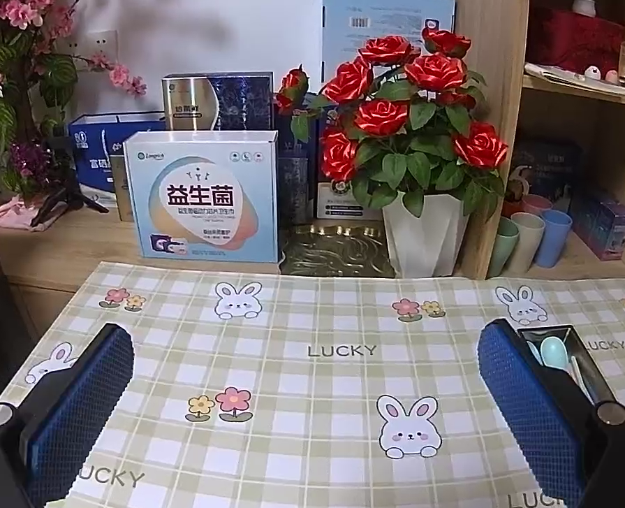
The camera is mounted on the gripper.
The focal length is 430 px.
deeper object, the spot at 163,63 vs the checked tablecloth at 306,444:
the spot at 163,63
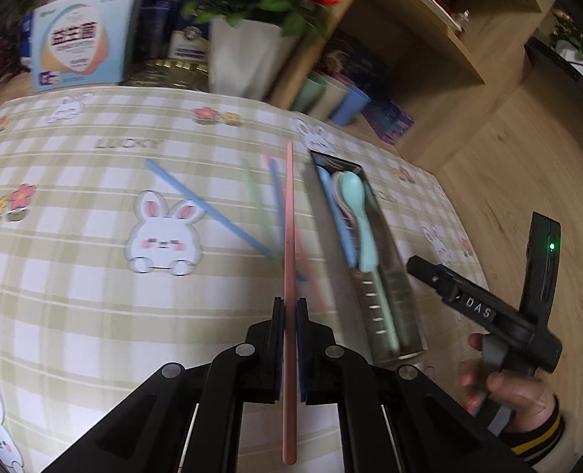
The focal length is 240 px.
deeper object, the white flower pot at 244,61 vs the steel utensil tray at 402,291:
the white flower pot
